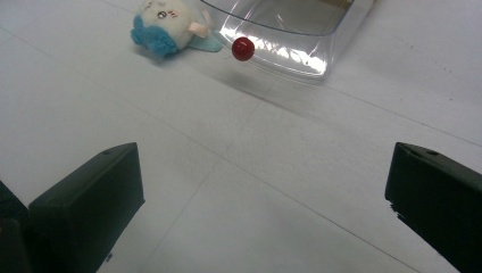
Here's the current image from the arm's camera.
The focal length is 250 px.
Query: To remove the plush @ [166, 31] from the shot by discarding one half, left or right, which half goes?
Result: Left.
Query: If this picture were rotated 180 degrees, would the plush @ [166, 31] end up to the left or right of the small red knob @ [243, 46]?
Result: Right.
